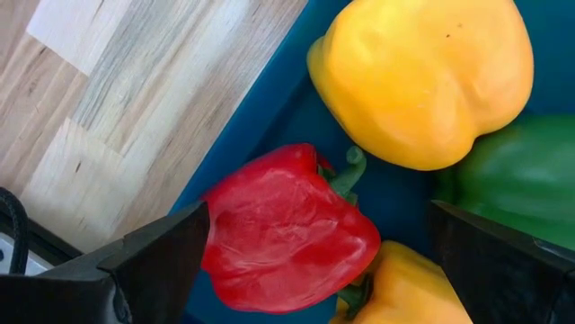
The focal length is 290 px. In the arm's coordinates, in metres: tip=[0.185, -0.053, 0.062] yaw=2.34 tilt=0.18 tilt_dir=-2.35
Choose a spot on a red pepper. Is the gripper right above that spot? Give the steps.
Red pepper: at (294, 241)
Going straight down, the gripper lands at: (315, 208)
Error right in the picture ≈ -0.009 m
Error up in the picture ≈ -0.014 m
Picture right, in the arm's axes = (cos(yaw), sin(yaw)) = (cos(2.34), sin(2.34)) = (-0.696, 0.718)
Picture up, in the arm's axes = (-sin(yaw), cos(yaw)) = (-0.718, -0.696)
Move = error right * picture right + error up * picture up = -0.009 * (-0.696, 0.718) + (-0.014) * (-0.718, -0.696) = (0.016, 0.003) m
New position = tip + move = (0.185, -0.053) + (0.016, 0.003) = (0.201, -0.050) m
Distance to move = sqrt(0.016^2 + 0.003^2) = 0.016 m
Lined up (within 0.02 m)? 0.016 < 0.02, so yes
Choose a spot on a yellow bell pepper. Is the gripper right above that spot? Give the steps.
Yellow bell pepper: at (420, 63)
Going straight down, the gripper lands at: (315, 208)
Error right in the picture ≈ 0.035 m
Error up in the picture ≈ 0.055 m
Picture right, in the arm's axes = (cos(yaw), sin(yaw)) = (cos(2.34), sin(2.34)) = (-0.696, 0.718)
Picture up, in the arm's axes = (-sin(yaw), cos(yaw)) = (-0.718, -0.696)
Move = error right * picture right + error up * picture up = 0.035 * (-0.696, 0.718) + 0.055 * (-0.718, -0.696) = (-0.064, -0.013) m
New position = tip + move = (0.185, -0.053) + (-0.064, -0.013) = (0.121, -0.066) m
Distance to move = sqrt((-0.064)^2 + (-0.013)^2) = 0.065 m
Lined up (within 0.02 m)? 0.065 >= 0.02, so no
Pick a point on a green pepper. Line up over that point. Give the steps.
Green pepper: at (509, 184)
Going straight down, the gripper lands at: (315, 208)
Error right in the picture ≈ 0.078 m
Error up in the picture ≈ 0.010 m
Picture right, in the arm's axes = (cos(yaw), sin(yaw)) = (cos(2.34), sin(2.34)) = (-0.696, 0.718)
Picture up, in the arm's axes = (-sin(yaw), cos(yaw)) = (-0.718, -0.696)
Move = error right * picture right + error up * picture up = 0.078 * (-0.696, 0.718) + 0.010 * (-0.718, -0.696) = (-0.061, 0.049) m
New position = tip + move = (0.185, -0.053) + (-0.061, 0.049) = (0.124, -0.004) m
Distance to move = sqrt((-0.061)^2 + 0.049^2) = 0.078 m
Lined up before moving (within 0.02 m)? 0.078 >= 0.02, so no
